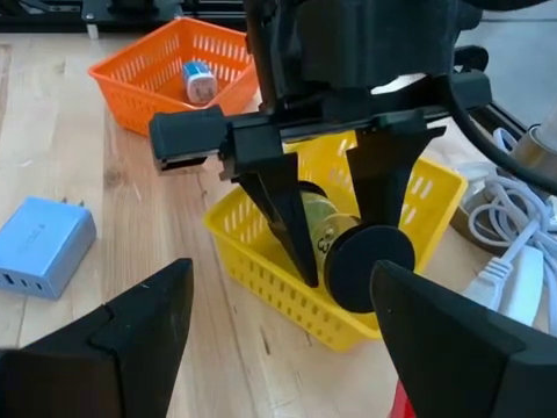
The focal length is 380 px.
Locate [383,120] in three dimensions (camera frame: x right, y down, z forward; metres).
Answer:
(0.053, -0.045, 0.197)

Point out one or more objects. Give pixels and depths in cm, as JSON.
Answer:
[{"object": "blue charger", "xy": [36, 246], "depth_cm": 21.1}, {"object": "yellow basket", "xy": [308, 314], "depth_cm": 21.0}]

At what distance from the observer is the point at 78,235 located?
0.747ft

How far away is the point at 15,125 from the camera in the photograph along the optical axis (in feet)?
1.058

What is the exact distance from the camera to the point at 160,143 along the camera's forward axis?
0.154m

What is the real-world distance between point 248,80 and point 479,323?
323 mm

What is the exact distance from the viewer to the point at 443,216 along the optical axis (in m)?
0.238

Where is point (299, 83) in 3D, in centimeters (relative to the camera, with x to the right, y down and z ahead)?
(1.0, -5.8, 17.4)

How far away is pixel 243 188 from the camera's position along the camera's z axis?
23.0 centimetres

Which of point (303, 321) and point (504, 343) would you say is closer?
point (504, 343)

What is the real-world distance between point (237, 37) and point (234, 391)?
0.334 metres

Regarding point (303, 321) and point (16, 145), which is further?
point (16, 145)

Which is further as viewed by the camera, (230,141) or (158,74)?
(158,74)

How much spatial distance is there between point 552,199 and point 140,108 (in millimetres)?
348

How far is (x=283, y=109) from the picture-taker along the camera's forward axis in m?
0.182

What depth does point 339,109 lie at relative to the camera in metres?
0.186

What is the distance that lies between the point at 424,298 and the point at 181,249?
20.3 centimetres

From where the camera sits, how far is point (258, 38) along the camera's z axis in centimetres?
18.7
